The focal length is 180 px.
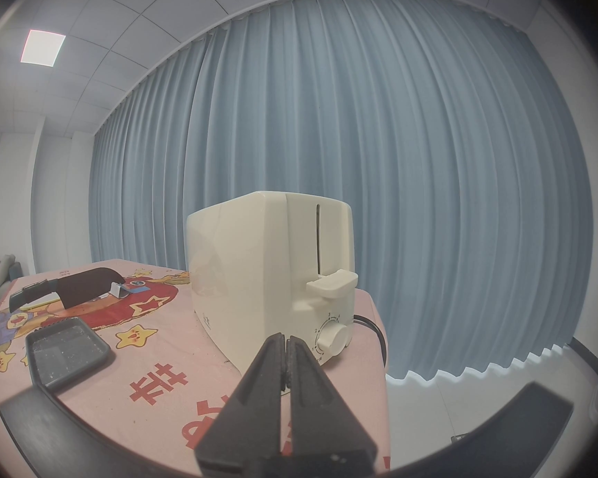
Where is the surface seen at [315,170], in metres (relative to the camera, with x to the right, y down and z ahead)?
(0.082, -0.330, 0.836)

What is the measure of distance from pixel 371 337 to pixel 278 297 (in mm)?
158

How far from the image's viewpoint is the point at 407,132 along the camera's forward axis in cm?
73.4

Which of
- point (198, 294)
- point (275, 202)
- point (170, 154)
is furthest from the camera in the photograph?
point (170, 154)

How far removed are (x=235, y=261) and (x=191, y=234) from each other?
0.125 m

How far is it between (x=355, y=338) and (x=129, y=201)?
7.099 ft

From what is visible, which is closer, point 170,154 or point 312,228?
point 312,228

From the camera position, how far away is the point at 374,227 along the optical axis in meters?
0.817

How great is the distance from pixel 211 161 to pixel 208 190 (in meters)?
0.186

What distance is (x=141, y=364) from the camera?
0.120 meters

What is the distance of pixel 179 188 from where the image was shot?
1083mm

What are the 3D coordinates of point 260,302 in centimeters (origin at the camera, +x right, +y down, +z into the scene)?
(-2.4, 4.1, 10.8)

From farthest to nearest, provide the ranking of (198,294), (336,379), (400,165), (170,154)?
(170,154)
(400,165)
(198,294)
(336,379)

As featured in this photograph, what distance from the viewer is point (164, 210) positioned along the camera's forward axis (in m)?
1.148

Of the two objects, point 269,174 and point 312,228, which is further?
point 269,174

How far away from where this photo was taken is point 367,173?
31.59 inches

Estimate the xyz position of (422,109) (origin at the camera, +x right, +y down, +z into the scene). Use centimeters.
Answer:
(63.9, -66.3, 69.5)

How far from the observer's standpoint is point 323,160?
0.835 meters

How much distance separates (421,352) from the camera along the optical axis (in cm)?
80.2

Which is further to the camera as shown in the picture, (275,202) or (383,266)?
(383,266)

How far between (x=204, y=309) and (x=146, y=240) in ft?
5.446

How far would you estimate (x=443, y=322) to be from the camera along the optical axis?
752mm

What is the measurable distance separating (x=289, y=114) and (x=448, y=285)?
47.44 inches
